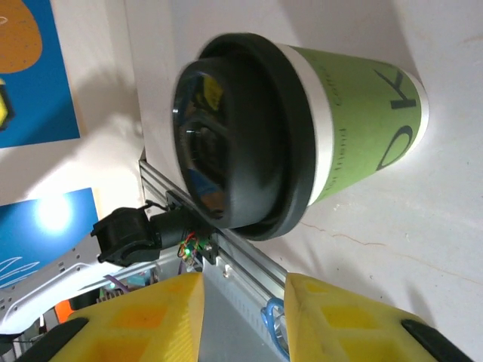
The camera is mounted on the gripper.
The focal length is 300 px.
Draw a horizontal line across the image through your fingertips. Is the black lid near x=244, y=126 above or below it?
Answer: The black lid near x=244, y=126 appears above the fingertips in the image.
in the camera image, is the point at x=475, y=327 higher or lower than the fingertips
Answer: The point at x=475, y=327 is lower in the camera image.
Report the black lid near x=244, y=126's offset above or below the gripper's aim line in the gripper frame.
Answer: You'd move 1.7 in up.
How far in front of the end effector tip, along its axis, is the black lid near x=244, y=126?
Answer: 1.2 in from the fingertips.
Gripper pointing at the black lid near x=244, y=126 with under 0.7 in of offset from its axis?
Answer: No
